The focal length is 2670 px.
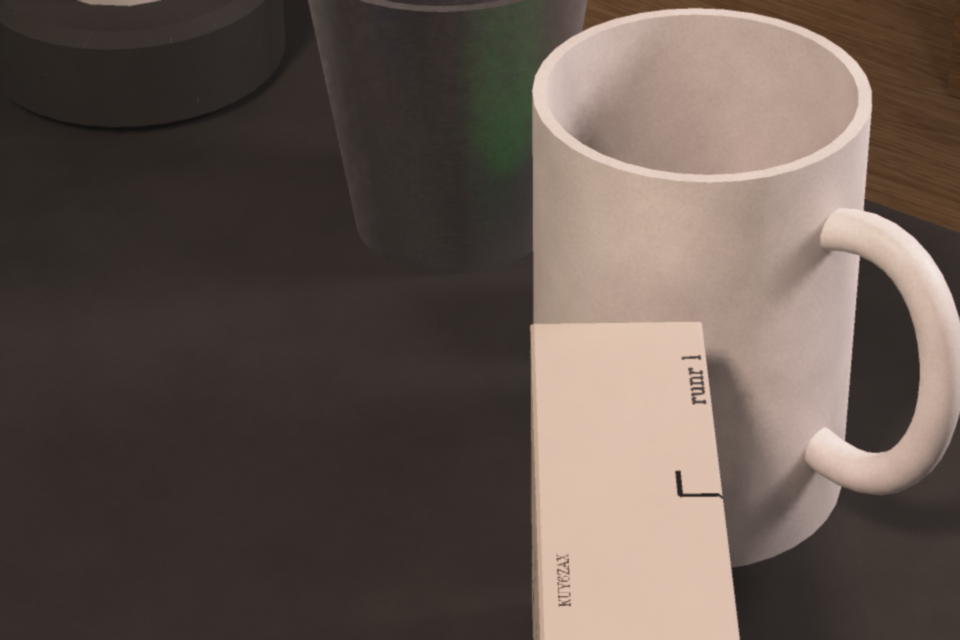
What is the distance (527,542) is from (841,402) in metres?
0.084

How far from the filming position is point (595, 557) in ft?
1.725

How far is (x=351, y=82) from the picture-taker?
0.719 meters

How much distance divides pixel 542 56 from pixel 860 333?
115mm

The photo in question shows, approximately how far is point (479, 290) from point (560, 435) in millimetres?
192

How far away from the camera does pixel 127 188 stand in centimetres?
79.1

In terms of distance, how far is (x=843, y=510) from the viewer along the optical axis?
0.665m

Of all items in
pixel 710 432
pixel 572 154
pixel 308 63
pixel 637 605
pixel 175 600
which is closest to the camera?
pixel 637 605

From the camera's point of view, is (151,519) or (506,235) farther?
(506,235)

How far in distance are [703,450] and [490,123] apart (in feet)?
0.617

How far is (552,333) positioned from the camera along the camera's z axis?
1.926ft

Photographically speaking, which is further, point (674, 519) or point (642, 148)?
point (642, 148)

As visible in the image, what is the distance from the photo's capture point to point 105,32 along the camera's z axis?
79.8 cm

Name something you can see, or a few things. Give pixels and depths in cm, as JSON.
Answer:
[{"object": "mug", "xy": [737, 245], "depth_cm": 59.3}]

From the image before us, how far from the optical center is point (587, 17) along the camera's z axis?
272.9 cm

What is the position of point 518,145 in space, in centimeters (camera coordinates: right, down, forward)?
(1.0, -4.8, 72.7)

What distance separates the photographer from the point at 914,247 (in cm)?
59.1

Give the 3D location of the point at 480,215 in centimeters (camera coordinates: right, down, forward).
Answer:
(0.0, -2.9, 73.9)
